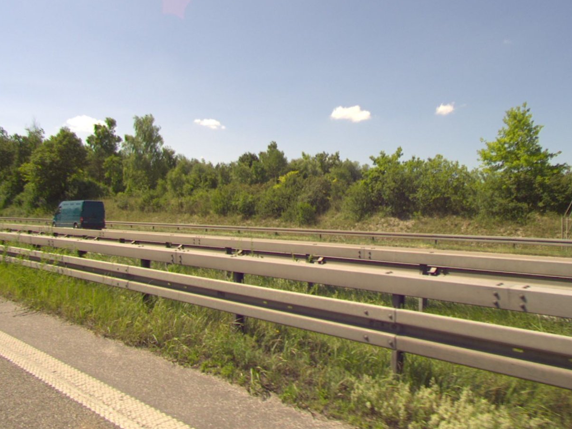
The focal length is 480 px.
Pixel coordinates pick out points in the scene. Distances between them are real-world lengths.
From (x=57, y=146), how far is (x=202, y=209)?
31.6 m

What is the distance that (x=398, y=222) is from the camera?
3475cm

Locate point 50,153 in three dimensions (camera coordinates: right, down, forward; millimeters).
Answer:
(-36492, -9252, 75232)

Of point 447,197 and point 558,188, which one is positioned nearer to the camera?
point 558,188

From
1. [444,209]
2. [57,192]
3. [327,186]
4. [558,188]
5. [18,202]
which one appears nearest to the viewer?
[558,188]

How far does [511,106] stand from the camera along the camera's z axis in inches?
1229

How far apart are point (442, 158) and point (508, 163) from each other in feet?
18.9

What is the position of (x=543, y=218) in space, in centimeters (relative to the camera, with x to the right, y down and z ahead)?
(1571, 23, 2842)

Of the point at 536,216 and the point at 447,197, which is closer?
the point at 536,216

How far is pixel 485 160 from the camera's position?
32.8 metres

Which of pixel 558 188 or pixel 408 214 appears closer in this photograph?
pixel 558 188

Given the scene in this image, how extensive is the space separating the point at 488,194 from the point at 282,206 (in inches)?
739

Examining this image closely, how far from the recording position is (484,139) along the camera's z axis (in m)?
32.1

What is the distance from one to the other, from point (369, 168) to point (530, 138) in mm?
11927

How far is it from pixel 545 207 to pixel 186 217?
120ft

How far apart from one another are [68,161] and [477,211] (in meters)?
61.7

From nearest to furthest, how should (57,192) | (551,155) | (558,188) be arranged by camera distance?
(558,188), (551,155), (57,192)

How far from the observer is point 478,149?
3262 cm

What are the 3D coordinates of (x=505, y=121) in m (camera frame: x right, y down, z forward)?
(15.01, -6.18, 31.72)

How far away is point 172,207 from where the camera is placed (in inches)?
2209

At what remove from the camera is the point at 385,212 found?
120 feet

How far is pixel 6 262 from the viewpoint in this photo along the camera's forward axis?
10.3m

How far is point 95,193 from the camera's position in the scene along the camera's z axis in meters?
72.0
